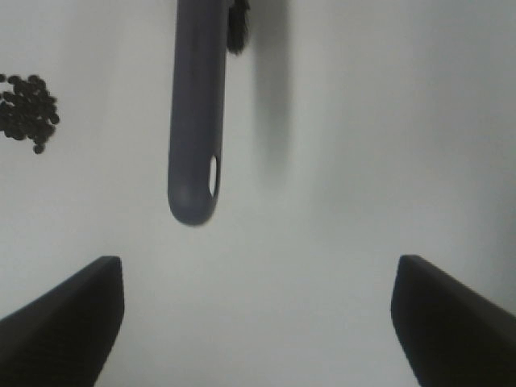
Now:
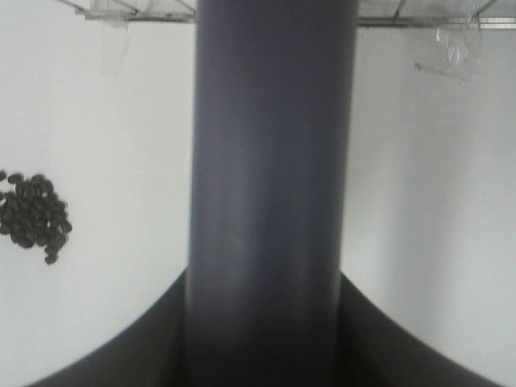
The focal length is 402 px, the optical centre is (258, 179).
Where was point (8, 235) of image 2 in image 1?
[2, 131]
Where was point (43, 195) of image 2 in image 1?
[37, 92]
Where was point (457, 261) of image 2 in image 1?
[351, 118]
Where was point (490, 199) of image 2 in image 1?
[368, 70]
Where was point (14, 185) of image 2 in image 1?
[12, 85]
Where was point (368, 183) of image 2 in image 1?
[288, 65]
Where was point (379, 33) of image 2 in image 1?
out of view
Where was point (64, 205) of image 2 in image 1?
[54, 100]
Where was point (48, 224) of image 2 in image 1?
[39, 117]
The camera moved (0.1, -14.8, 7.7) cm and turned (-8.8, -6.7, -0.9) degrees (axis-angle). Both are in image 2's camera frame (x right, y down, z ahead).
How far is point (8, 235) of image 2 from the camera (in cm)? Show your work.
Match in image 1: (2, 131)
Lens distortion: small
Without the rotation = (2, 131) rotated by (8.8, 6.7, 0.9) degrees = (59, 68)
Disparity in y = 68 - 235 = -167 px
Pixels from centre = 68 - 179 = -111 px
Depth = (focal length * move down - pixels from centre * move ahead) / disparity = (402 * (-14.8) - (-111) * 7.7) / (-167) = (-5949.6 - (-854.7)) / (-167) = -5094.9 / (-167) = 30.5 cm
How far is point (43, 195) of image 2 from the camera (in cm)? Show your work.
Match in image 1: (37, 92)
Lens distortion: small
Without the rotation = (37, 92) rotated by (8.8, 6.7, 0.9) degrees = (88, 28)
Disparity in y = 28 - 195 = -167 px
Pixels from centre = 28 - 179 = -151 px
Depth = (focal length * move down - pixels from centre * move ahead) / disparity = (402 * (-14.8) - (-151) * 7.7) / (-167) = (-5949.6 - (-1162.7)) / (-167) = -4786.9 / (-167) = 28.7 cm
